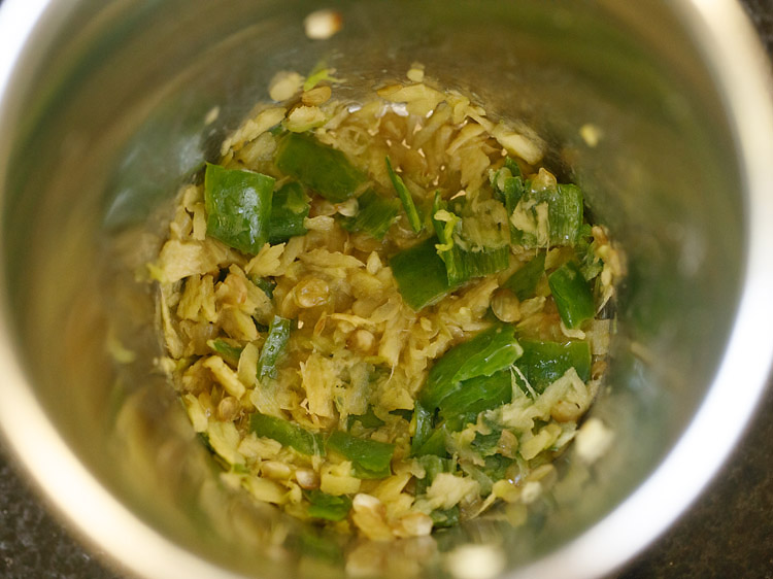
Prompt: Width of the ginger green chilli paste greater than 2.4 cm? Reply YES or NO.
Response: YES.

